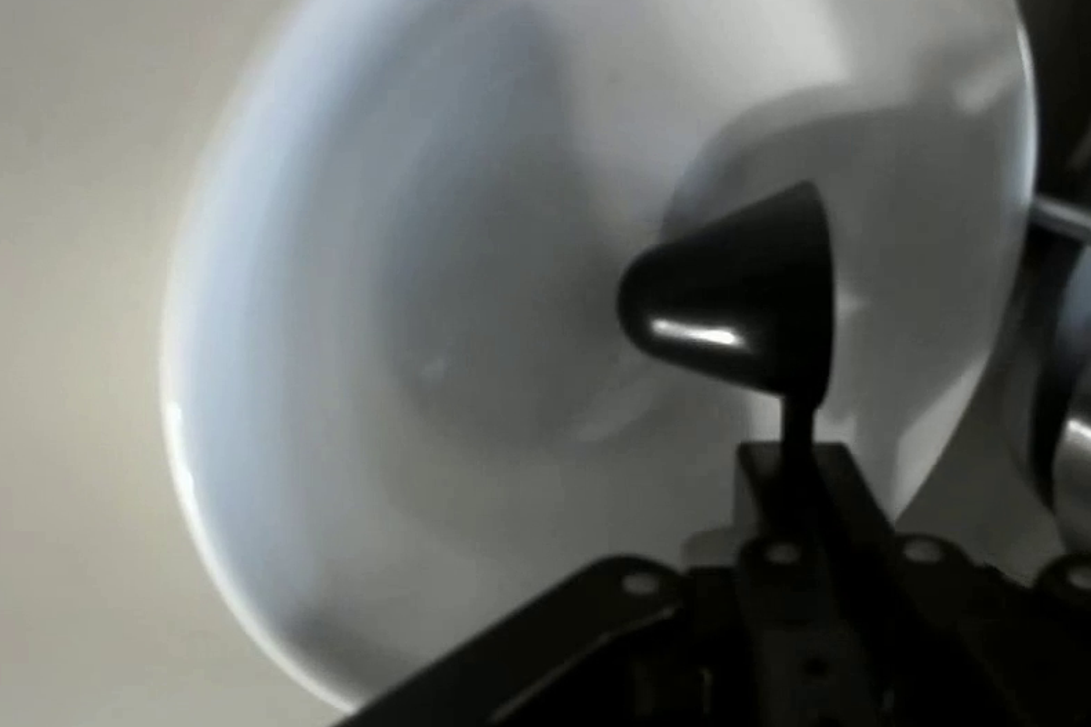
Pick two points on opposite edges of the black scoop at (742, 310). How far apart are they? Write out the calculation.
True span ≈ 3.9 cm
Endpoints: (704, 226), (805, 450)
Span in the image = √((805 − 704)² + (450 − 226)²) = 246 px
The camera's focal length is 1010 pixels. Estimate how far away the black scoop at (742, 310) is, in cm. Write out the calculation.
Depth = focal length × true span / span in the image = 1010 × 3.9 / 246 = 16.0 cm
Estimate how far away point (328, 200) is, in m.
0.12
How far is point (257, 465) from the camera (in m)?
0.12
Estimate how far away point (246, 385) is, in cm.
11.5
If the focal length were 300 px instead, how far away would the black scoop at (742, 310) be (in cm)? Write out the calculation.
Depth = focal length × true span / span in the image = 300 × 3.9 / 246 = 4.8 cm
